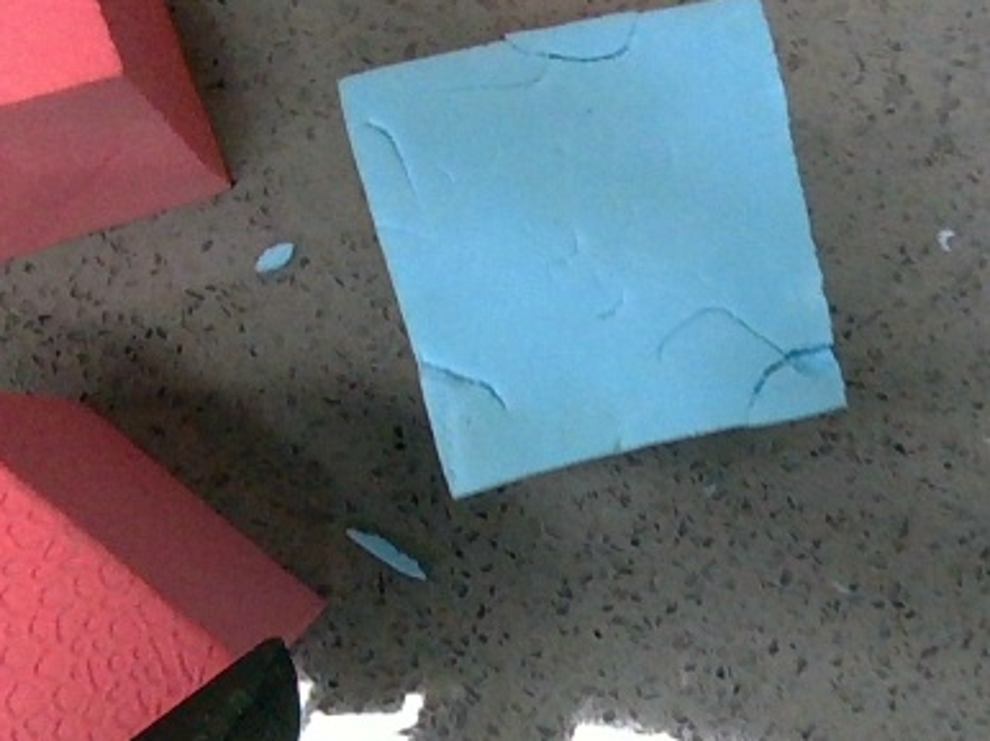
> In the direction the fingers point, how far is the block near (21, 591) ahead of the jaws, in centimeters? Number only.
3.0
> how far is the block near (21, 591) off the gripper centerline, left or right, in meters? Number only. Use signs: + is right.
-0.088
